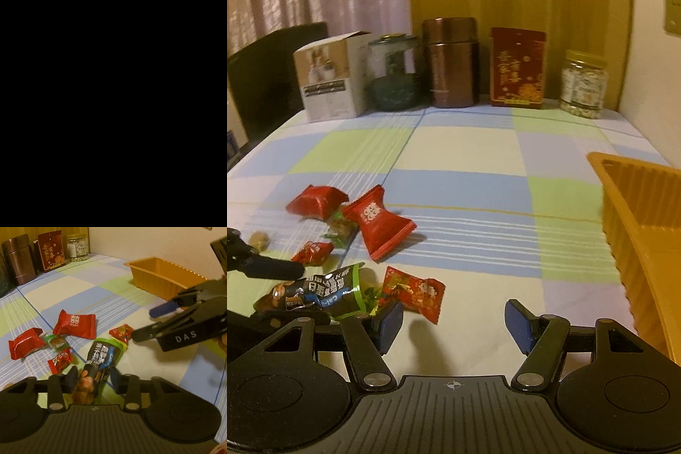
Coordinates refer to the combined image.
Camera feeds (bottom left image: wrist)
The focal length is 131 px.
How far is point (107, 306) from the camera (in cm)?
27.1
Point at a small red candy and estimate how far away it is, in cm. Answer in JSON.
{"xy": [121, 333], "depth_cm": 19.6}
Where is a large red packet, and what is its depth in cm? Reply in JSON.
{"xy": [75, 326], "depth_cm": 20.4}
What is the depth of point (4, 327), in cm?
25.4
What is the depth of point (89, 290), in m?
0.33
